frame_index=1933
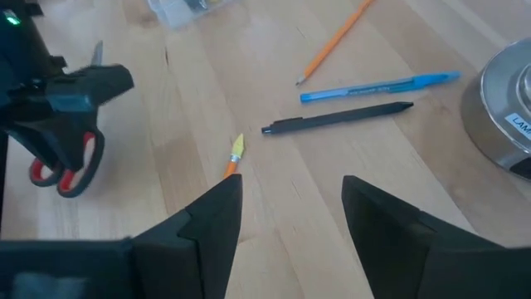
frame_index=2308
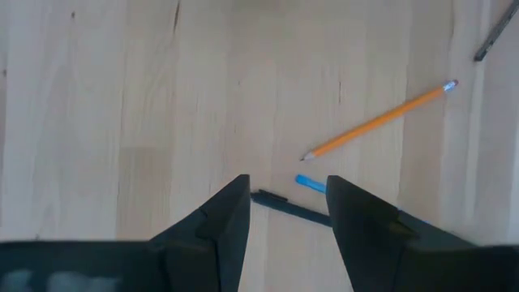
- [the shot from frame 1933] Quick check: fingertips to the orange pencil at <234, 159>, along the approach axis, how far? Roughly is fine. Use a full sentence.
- Along where the gripper points, the separation between its tips and the orange pencil at <234, 159> is 146 millimetres.
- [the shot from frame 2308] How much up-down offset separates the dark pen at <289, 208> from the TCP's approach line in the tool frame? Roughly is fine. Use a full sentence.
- In the tool frame, the dark pen at <289, 208>'s up/down displacement from the approach line is 93 millimetres down.
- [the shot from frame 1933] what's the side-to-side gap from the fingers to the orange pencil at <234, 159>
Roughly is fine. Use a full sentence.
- To be in line with the orange pencil at <234, 159>, the fingertips should slide 43 millimetres to the left.
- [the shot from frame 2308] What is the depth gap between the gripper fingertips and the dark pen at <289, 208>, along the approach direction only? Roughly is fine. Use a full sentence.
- Along where the gripper points, the separation between its tips and the dark pen at <289, 208> is 125 millimetres.
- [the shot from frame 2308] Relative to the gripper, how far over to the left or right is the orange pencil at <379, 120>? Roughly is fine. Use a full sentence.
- Lining my fingers up with the orange pencil at <379, 120> takes a sideways move of 112 millimetres to the right.
